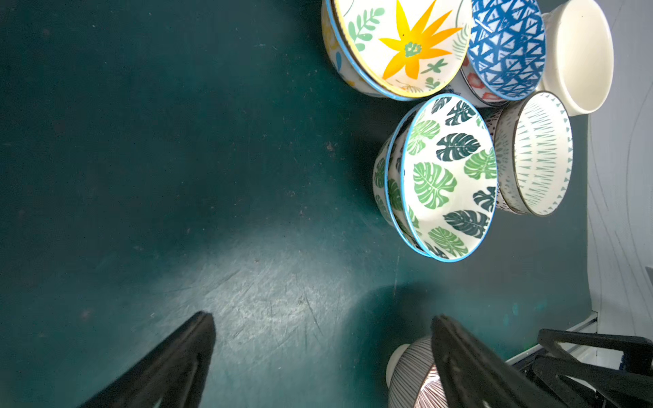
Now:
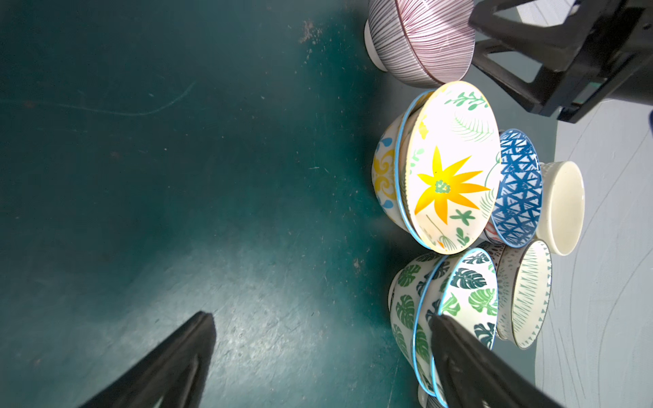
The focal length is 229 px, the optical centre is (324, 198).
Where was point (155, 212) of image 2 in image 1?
[100, 87]
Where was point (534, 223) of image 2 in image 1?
[536, 74]
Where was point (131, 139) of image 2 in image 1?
[60, 18]
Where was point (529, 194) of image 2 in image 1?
[529, 45]
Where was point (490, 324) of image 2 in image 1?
[490, 188]
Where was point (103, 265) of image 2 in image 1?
[62, 134]
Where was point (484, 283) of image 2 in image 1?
[477, 145]
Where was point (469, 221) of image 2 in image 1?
[441, 68]
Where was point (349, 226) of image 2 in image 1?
[313, 107]
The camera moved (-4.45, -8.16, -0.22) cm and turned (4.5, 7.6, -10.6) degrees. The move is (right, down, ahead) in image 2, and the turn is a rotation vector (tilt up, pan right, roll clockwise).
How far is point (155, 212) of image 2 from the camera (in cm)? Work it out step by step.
In image 1: (100, 87)
Lens distortion: small
Corrected for the turn = (100, 87) rotated by (-4.5, -7.6, 10.6) degrees = (71, 49)
Disparity in y = 49 − 212 = -163 px
Pixels from centre = 49 − 198 = -149 px
Depth = (focal length × move down − pixels from centre × move ahead) ÷ disparity = (229 × (-8.16) − (-149) × (-0.22)) ÷ (-163) = (-1868.64 − 32.78) ÷ (-163) = -1901.42 ÷ (-163) = 11.7 cm
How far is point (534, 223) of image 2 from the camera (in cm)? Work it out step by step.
In image 1: (536, 74)
Lens distortion: small, but non-square pixels can throw off triangulation
Depth by eye ≈ 25.2 cm
